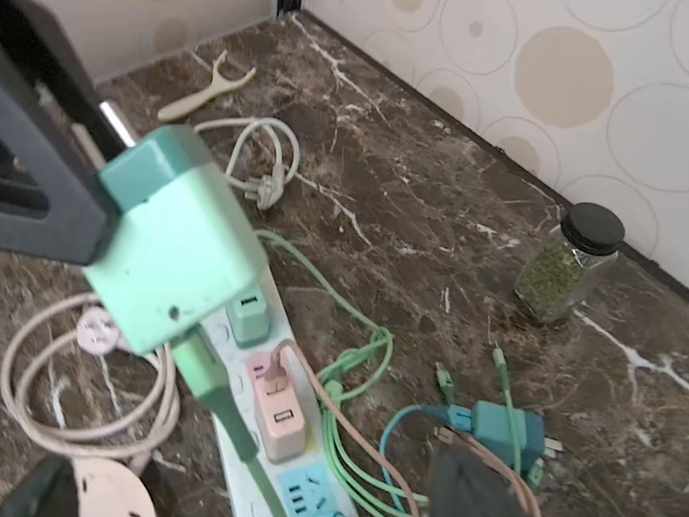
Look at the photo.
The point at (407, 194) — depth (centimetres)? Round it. 60
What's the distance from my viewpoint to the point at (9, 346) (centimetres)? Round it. 42
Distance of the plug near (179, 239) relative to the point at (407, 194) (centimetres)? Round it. 49
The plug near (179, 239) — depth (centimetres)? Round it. 13
